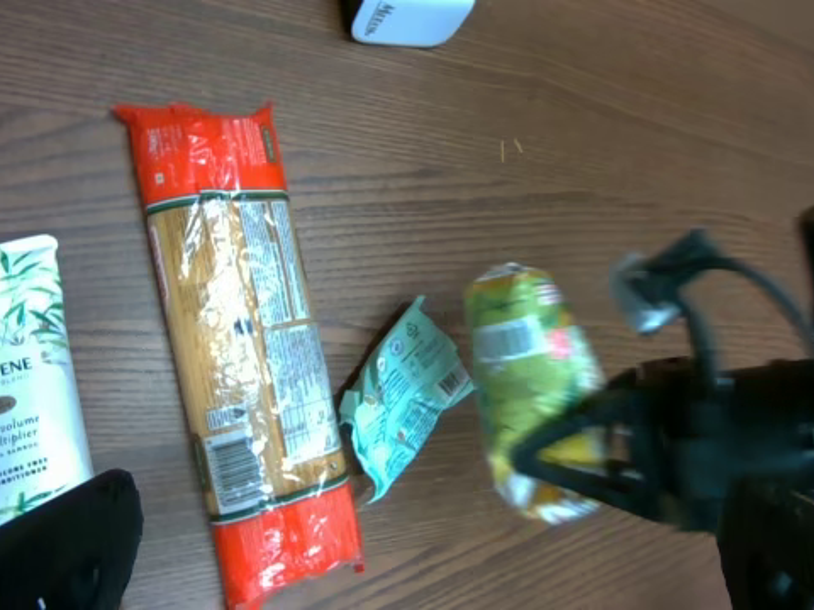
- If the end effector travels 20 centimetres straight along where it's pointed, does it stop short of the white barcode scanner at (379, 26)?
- yes
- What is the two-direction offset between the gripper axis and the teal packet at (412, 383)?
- left: 0.2 inches / down: 5.5 inches
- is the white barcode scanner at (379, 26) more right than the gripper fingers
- no
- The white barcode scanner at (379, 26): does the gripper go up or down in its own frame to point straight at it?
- up
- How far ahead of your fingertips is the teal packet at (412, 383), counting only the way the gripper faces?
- 9.6 inches
